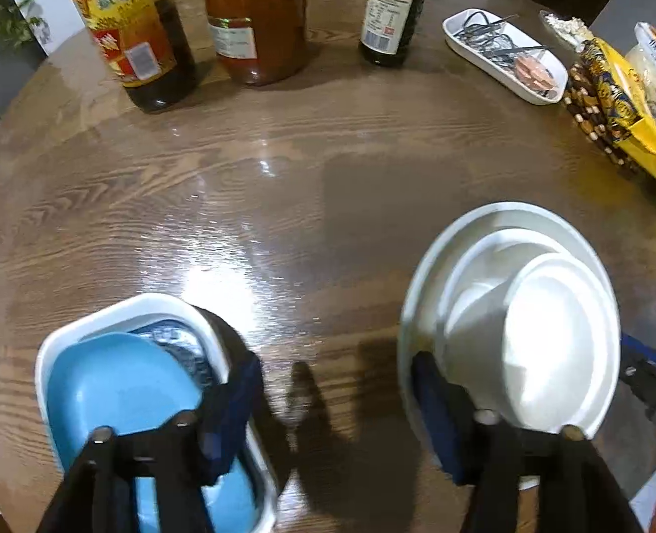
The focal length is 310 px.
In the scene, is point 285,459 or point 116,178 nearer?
point 285,459

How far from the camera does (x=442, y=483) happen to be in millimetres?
144

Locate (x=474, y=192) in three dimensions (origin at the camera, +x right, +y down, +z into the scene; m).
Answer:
(0.104, -0.054, 0.196)

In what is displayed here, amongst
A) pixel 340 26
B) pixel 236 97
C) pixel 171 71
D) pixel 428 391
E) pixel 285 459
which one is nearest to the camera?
pixel 428 391

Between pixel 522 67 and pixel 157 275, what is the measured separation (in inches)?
14.72

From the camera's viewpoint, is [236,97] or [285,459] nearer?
[285,459]

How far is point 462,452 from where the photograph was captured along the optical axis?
60 mm

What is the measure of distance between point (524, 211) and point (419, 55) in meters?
0.215

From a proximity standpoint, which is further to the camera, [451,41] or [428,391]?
[451,41]

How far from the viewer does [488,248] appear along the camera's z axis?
12.1 cm

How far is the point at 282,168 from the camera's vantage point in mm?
193

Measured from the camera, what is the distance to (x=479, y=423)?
6.6cm

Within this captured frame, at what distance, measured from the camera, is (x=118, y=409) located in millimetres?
138

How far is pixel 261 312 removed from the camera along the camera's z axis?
0.168 m

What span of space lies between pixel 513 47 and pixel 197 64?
33.0 cm

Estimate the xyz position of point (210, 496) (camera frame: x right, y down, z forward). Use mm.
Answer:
(-69, 129, 128)

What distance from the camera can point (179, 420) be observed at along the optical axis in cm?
7.1

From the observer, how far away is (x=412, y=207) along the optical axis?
19.0cm

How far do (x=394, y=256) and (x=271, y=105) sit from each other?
0.147 metres

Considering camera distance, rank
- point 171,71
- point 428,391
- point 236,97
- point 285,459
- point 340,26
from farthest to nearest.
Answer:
point 340,26 → point 236,97 → point 171,71 → point 285,459 → point 428,391

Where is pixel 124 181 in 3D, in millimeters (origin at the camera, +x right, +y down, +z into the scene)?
(-154, -65, 188)

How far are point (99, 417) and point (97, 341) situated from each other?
0.057m

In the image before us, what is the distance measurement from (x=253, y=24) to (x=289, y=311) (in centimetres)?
18.7
